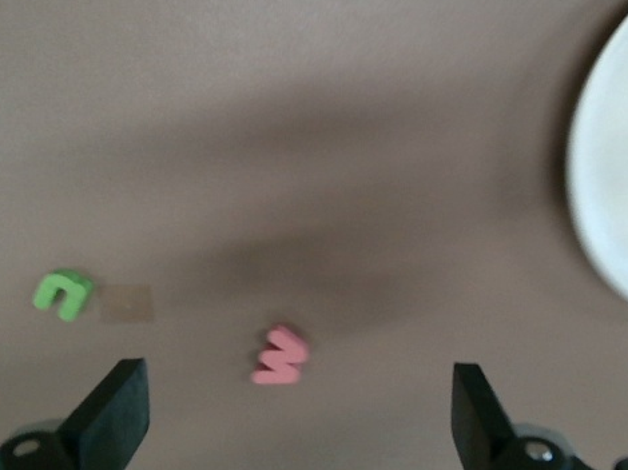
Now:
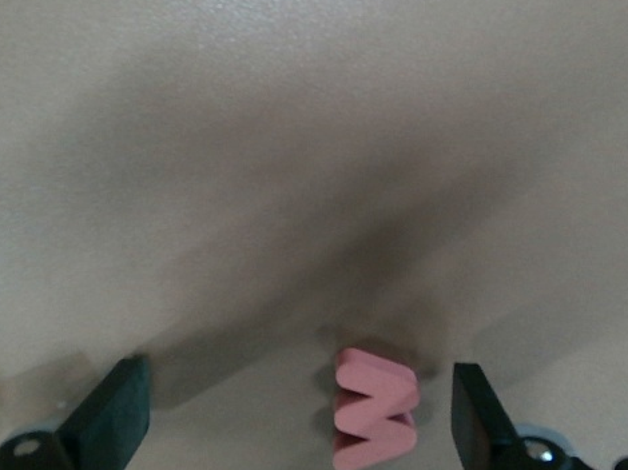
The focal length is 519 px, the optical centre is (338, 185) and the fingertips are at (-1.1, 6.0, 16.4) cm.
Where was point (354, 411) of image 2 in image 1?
[272, 355]
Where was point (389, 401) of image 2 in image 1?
[290, 355]
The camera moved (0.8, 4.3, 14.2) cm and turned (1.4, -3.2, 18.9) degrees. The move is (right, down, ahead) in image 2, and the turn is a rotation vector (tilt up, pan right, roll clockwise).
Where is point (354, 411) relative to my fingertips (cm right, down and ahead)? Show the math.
Same point in image 1: (272, 355)
Lens distortion: small
Without the rotation = (272, 355) rotated by (-1.4, 3.2, -18.9) degrees = (361, 376)
Shift in y = 376 − 411 = -35 px
Pixels from centre = 376 − 185 = 191 px
Depth = (focal length × move down − pixels from centre × move ahead) ÷ shift = (519 × 4.3 − 191 × 14.2) ÷ (-35) = (2231.7 − 2712.2) ÷ (-35) = -480.5 ÷ (-35) = 13.7 cm
Right of the camera = (x − centre x) × depth ÷ focal length = (354 − 338) × 13.7 ÷ 519 = 0.4 cm
Down from the camera = (y − centre y) × depth ÷ focal length = (411 − 185) × 13.7 ÷ 519 = 6.0 cm
Offset = (right, down, depth) − fingertips = (0.4, 6.0, 13.7) − (-1.1, 6.0, 16.4) = (1.5, 0.0, -2.7) cm
If I closed now, would that point be between the fingertips? maybe
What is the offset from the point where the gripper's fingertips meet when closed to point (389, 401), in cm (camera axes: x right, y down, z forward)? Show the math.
Same point in image 1: (290, 355)
Lens distortion: small
Without the rotation = (290, 355) rotated by (-1.4, 3.2, -18.9) degrees = (378, 371)
Shift in y = 371 − 401 = -30 px
Pixels from centre = 371 − 185 = 186 px
Depth = (focal length × move down − pixels from centre × move ahead) ÷ shift = (519 × 4.3 − 186 × 14.2) ÷ (-30) = (2231.7 − 2641.2) ÷ (-30) = -409.5 ÷ (-30) = 13.7 cm
Right of the camera = (x − centre x) × depth ÷ focal length = (389 − 338) × 13.7 ÷ 519 = 1.3 cm
Down from the camera = (y − centre y) × depth ÷ focal length = (401 − 185) × 13.7 ÷ 519 = 5.7 cm
Offset = (right, down, depth) − fingertips = (1.3, 5.7, 13.7) − (-1.1, 6.0, 16.4) = (2.4, -0.3, -2.7) cm
If I closed now, would that point be between the fingertips? maybe
